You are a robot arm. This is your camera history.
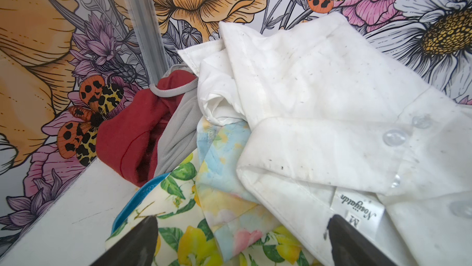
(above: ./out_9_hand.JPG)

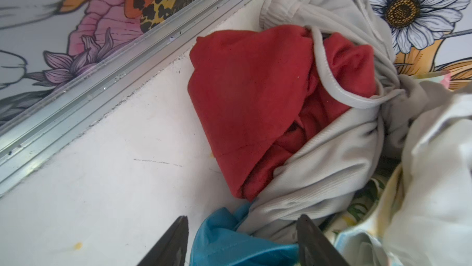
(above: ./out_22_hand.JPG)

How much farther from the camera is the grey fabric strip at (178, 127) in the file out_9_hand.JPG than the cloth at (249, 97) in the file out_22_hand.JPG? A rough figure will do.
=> 7 cm
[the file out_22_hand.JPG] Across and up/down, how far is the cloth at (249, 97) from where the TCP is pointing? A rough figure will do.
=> right 1 cm, up 5 cm
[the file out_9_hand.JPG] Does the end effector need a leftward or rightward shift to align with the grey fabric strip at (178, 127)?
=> left
